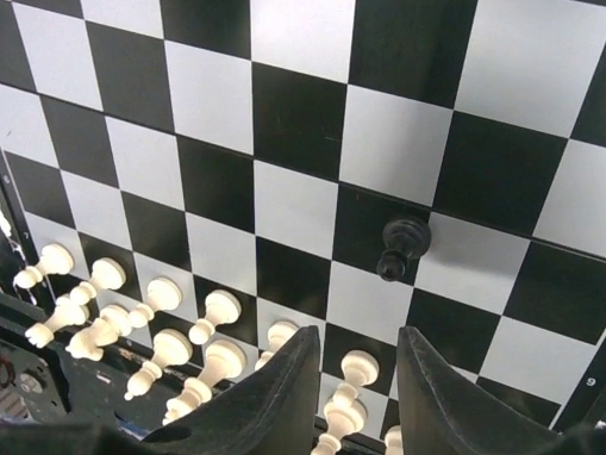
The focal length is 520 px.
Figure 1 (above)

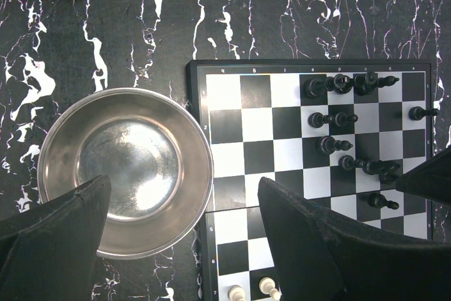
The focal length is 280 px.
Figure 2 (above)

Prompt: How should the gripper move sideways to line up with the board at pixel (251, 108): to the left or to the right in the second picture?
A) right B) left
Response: A

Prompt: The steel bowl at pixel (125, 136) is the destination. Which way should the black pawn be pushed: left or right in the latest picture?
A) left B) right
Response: A

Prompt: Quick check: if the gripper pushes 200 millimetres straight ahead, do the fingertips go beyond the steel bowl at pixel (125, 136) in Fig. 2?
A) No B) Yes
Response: B

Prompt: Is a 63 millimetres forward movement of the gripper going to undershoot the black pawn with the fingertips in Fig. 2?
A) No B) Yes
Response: B

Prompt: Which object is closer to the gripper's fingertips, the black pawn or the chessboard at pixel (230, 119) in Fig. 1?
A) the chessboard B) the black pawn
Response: B

